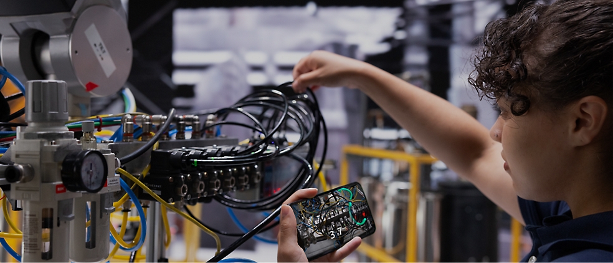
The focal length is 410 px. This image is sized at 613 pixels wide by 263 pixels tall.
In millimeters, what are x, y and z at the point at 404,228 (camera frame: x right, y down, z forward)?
(584, 576, 2447)

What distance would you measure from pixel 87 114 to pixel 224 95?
2717 mm

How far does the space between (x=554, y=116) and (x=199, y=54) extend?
326 cm

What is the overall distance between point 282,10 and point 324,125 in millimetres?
2803

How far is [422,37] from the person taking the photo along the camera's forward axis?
3396 mm

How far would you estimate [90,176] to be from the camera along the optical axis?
0.45 m

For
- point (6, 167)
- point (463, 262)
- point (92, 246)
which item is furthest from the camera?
point (463, 262)

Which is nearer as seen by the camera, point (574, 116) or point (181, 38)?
point (574, 116)

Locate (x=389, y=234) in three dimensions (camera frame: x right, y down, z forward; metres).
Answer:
(0.50, 0.62, 2.47)

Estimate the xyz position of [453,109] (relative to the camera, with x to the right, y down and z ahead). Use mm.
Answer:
(333, -50, 931)

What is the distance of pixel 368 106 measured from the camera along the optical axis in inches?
137

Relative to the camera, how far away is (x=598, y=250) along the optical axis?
0.55 meters

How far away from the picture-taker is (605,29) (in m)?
0.55

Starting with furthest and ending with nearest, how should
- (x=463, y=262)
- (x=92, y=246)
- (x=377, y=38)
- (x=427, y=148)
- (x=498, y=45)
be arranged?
(x=377, y=38), (x=463, y=262), (x=427, y=148), (x=498, y=45), (x=92, y=246)

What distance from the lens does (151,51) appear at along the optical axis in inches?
139

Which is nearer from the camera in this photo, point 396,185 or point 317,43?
point 396,185

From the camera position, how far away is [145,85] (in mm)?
3531

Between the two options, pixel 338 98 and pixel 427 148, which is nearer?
pixel 427 148

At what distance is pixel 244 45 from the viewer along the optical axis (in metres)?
3.49

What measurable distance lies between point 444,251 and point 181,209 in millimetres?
1792

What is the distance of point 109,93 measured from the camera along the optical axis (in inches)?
32.2

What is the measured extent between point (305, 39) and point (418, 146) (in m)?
1.34

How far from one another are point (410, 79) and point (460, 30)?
117 cm
